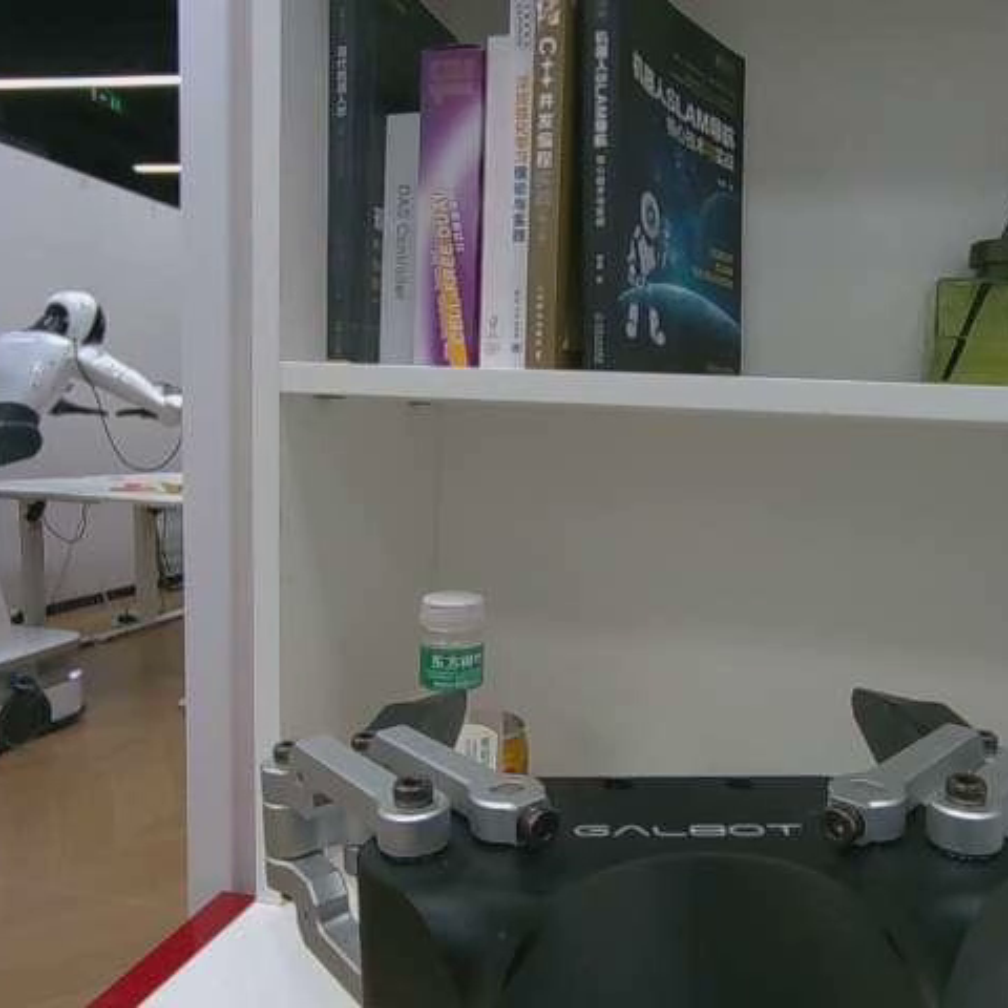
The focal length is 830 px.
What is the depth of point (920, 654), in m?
0.663
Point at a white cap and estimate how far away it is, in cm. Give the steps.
Pixel: (444, 610)
Endpoints: (421, 612), (484, 612)
Apparent size = 484 - 421 = 63 px
Actual size ≈ 3.9 cm
Distance from the camera = focal length · actual size / apparent size = 830 · 3.9 / 63 = 51.4 cm
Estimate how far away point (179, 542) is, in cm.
485.7
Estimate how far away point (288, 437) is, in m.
0.499
